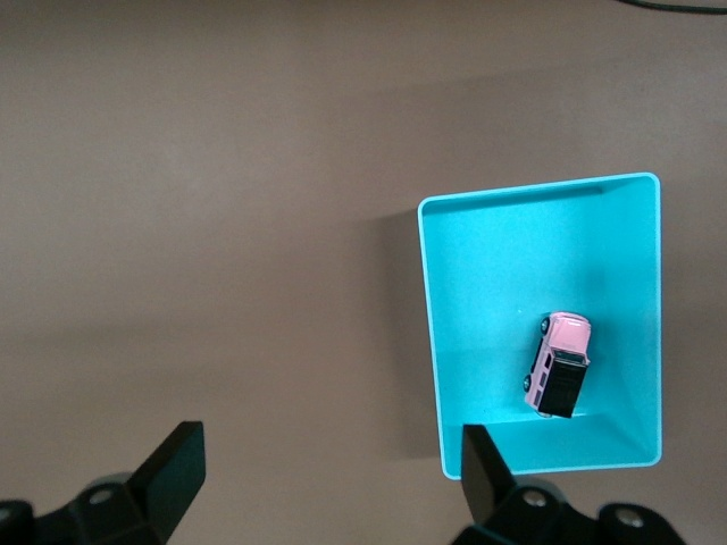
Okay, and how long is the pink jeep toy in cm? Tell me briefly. Probably 13.1cm.
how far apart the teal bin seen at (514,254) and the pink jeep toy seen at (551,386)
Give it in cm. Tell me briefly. approx 16.7cm
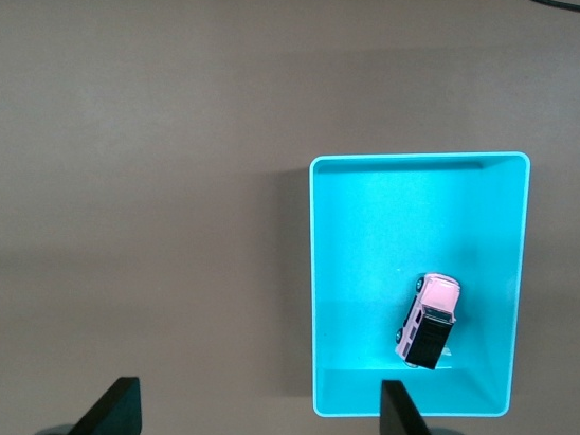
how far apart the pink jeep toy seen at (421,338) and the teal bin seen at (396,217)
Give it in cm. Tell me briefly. approx 16.6cm
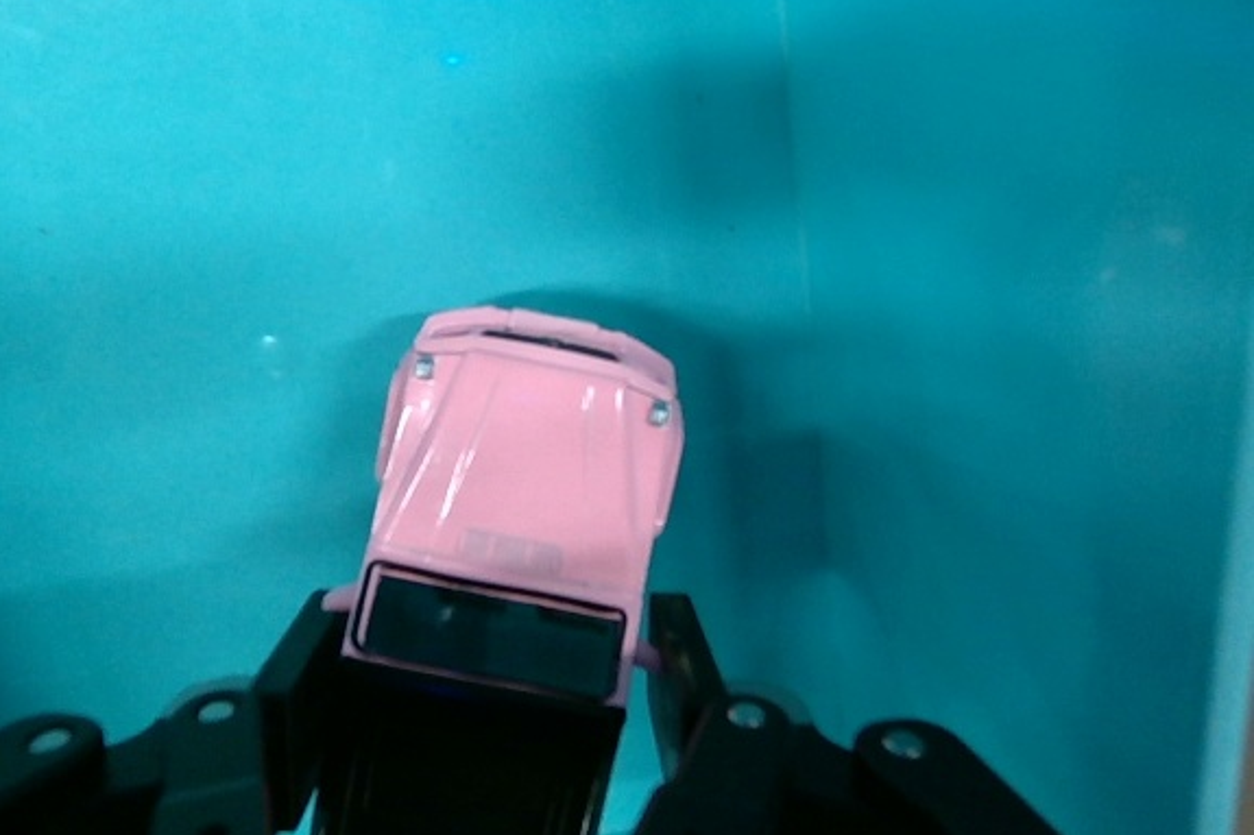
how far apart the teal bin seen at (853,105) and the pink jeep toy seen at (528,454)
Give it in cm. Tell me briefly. approx 8.2cm
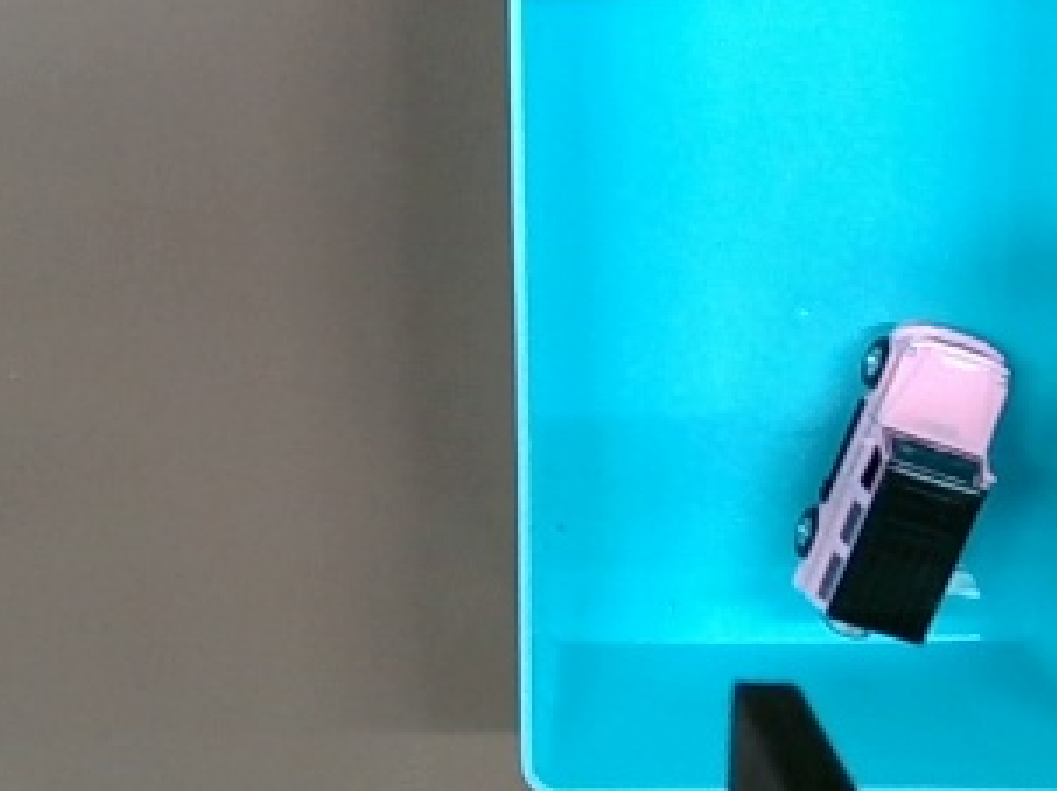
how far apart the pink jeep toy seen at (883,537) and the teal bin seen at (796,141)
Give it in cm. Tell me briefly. approx 16.4cm
